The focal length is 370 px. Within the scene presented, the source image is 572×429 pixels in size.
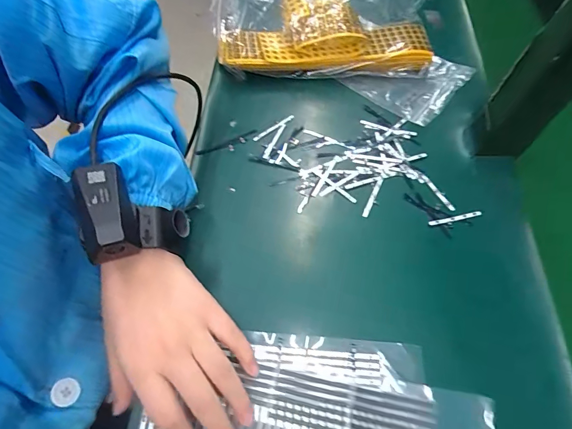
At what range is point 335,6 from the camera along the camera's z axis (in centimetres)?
44.9

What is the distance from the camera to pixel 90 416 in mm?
279

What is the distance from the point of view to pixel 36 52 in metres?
0.246

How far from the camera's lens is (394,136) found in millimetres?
430

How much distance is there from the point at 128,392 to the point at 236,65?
373 millimetres

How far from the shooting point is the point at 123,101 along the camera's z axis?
299 mm

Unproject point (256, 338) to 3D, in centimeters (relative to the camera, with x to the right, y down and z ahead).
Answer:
(-2.5, 10.6, 31.4)

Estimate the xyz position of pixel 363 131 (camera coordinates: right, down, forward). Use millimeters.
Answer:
(92, -99, 436)

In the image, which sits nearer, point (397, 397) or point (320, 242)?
point (397, 397)

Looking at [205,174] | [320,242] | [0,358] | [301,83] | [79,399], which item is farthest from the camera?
[301,83]

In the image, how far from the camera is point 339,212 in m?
0.380

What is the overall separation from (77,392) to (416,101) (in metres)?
0.457

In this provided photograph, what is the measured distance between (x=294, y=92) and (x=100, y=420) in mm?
420

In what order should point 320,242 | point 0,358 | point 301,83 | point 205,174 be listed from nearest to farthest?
1. point 0,358
2. point 320,242
3. point 205,174
4. point 301,83

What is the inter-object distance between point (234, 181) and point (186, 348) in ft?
0.600

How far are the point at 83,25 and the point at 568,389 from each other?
482 mm

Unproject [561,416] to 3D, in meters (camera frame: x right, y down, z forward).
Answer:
(0.221, 0.162, 0.294)

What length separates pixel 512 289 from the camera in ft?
1.118

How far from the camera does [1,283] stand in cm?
22.7

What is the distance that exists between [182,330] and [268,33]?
0.380 meters

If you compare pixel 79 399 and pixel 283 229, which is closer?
pixel 79 399

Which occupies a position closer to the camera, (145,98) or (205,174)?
(145,98)

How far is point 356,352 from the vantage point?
1.020 feet
